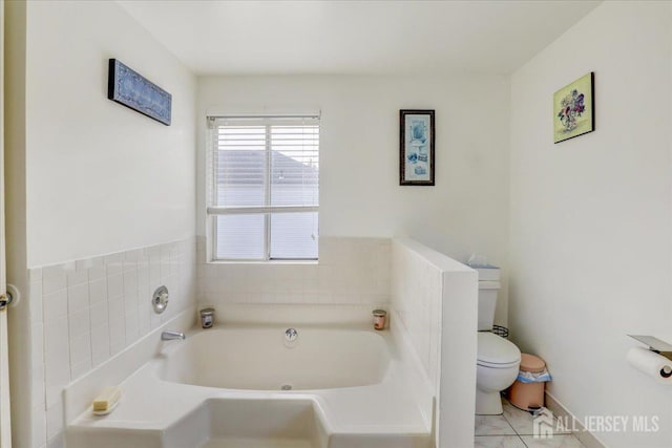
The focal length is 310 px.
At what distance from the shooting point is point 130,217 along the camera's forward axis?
1670 mm

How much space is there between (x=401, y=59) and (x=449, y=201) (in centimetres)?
112

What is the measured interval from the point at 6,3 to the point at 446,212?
101 inches

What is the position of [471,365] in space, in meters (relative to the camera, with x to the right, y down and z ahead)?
(0.54, 0.56, 1.21)

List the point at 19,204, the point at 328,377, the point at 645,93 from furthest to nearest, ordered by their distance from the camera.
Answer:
the point at 328,377, the point at 645,93, the point at 19,204

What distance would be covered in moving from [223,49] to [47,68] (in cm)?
109

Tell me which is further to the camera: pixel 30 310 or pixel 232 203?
pixel 232 203

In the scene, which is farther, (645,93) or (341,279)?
(341,279)

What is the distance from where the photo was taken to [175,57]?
2119mm

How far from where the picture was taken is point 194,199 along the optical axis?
8.04ft

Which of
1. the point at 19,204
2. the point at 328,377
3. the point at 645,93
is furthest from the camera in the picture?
the point at 328,377

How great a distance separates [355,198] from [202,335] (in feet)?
5.06

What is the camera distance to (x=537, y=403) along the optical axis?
1906 millimetres

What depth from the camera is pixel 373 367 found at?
7.13 feet

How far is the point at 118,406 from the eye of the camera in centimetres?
141

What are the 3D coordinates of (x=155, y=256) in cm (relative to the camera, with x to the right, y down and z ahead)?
(-112, 20, 189)

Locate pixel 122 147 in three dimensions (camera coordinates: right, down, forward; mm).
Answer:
(-1121, -402, 1602)

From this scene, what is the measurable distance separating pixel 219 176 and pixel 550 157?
241 centimetres

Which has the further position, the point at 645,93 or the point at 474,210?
the point at 474,210

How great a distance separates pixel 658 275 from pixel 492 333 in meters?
1.06

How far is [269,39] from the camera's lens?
1.89 m

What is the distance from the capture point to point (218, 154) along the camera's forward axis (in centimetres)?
255

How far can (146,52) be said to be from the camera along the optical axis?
1802mm
